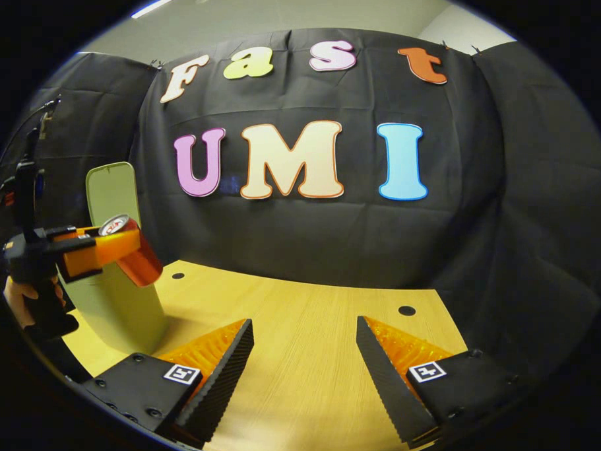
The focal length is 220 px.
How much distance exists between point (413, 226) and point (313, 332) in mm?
468

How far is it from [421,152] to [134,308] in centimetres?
88.3

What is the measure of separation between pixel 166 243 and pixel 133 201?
56.7 centimetres

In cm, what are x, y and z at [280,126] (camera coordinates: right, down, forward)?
(-6.5, -37.9, 65.9)

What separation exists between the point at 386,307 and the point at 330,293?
18.2 centimetres

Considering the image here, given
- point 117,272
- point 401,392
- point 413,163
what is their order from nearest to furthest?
point 401,392 < point 117,272 < point 413,163

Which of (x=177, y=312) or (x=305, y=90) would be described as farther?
(x=305, y=90)

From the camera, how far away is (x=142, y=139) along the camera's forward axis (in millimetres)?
765

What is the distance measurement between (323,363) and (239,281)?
1.470 ft

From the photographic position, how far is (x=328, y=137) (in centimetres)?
63.2

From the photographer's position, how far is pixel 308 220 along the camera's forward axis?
2.257ft

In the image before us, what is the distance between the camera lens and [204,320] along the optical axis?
1.531 feet

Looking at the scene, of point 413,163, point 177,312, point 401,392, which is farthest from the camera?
point 413,163

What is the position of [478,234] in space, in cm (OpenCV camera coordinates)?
(64.8, 1.7, 59.5)

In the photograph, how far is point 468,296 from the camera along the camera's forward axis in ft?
2.107

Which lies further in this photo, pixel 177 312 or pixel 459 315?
pixel 459 315

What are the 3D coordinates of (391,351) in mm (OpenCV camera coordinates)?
(48, 73, 88)

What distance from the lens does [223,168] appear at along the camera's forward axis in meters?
0.723

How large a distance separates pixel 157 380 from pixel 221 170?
30.44 inches

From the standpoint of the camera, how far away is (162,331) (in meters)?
0.387

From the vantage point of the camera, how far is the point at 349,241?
0.674m

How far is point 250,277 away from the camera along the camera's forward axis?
73.8 cm
